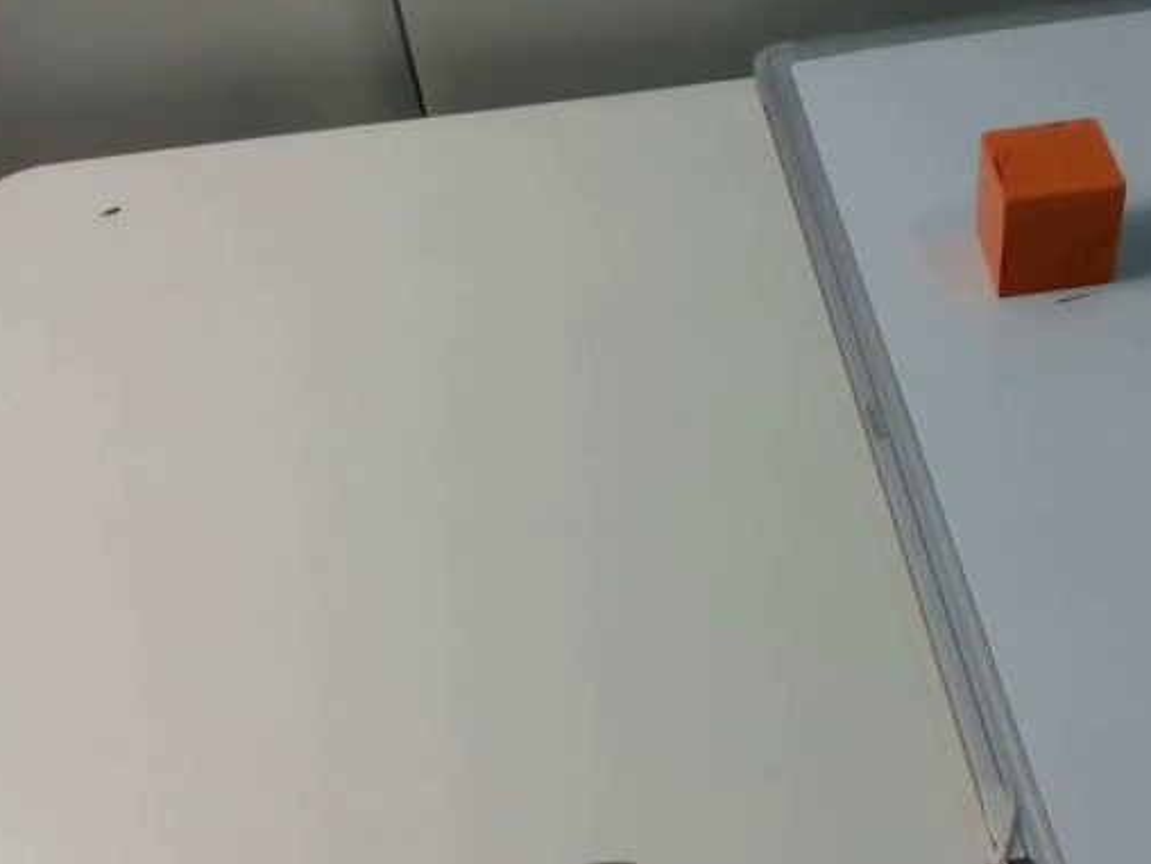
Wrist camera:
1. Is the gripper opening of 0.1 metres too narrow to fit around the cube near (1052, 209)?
No
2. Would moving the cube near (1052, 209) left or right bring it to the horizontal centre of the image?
left
